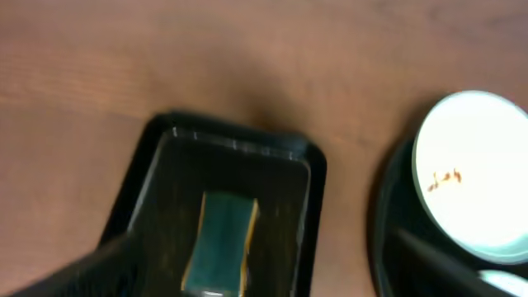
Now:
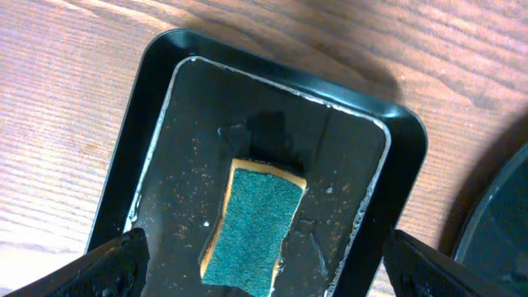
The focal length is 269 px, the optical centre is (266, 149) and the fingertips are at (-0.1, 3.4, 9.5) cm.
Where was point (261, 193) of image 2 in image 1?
[226, 211]
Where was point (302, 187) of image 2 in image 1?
[254, 204]
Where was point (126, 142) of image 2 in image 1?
[125, 191]
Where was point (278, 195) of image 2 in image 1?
[238, 212]
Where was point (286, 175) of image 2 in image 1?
[242, 198]
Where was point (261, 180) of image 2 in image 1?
[225, 202]
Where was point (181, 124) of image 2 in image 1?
[165, 175]
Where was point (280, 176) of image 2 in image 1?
[238, 198]
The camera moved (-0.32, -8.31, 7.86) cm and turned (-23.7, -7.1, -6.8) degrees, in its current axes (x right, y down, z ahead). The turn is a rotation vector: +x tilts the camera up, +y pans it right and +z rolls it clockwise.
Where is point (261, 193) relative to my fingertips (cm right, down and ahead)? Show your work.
Same point in image 1: (226, 211)
Lens distortion: small
Corrected for the turn = (226, 211) rotated by (23.7, 7.1, 6.8) degrees = (260, 95)
Parallax in y = 95 - 193 = -98 px
Pixels from centre = 95 - 149 = -54 px
Depth = (focal length · move down - pixels from centre · move ahead) / parallax = (269 · (-8.31) - (-54) · 7.86) / (-98) = (-2235.39 - (-424.44)) / (-98) = -1810.95 / (-98) = 18.5 cm
Right of the camera = (x - centre x) · depth / focal length = (261 - 266) · 18.5 / 269 = -0.3 cm
Down from the camera = (y - centre y) · depth / focal length = (193 - 149) · 18.5 / 269 = 3.0 cm
Offset = (right, down, depth) - fingertips = (-0.3, 3.0, 18.5) - (-0.1, 3.4, 9.5) = (-0.2, -0.4, 9.0) cm
Is that point where the fingertips would close? no
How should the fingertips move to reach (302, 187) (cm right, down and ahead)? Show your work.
Same point in image 1: (254, 204)
Lens distortion: small
Corrected for the turn = (254, 204) rotated by (23.7, 7.1, 6.8) degrees = (288, 91)
Parallax in y = 91 - 187 = -96 px
Pixels from centre = 91 - 149 = -58 px
Depth = (focal length · move down - pixels from centre · move ahead) / parallax = (269 · (-8.31) - (-58) · 7.86) / (-96) = (-2235.39 - (-455.88)) / (-96) = -1779.51 / (-96) = 18.5 cm
Right of the camera = (x - centre x) · depth / focal length = (302 - 266) · 18.5 / 269 = 2.5 cm
Down from the camera = (y - centre y) · depth / focal length = (187 - 149) · 18.5 / 269 = 2.6 cm
Offset = (right, down, depth) - fingertips = (2.5, 2.6, 18.5) - (-0.1, 3.4, 9.5) = (2.6, -0.8, 9.0) cm
Is that point where the fingertips would close? no
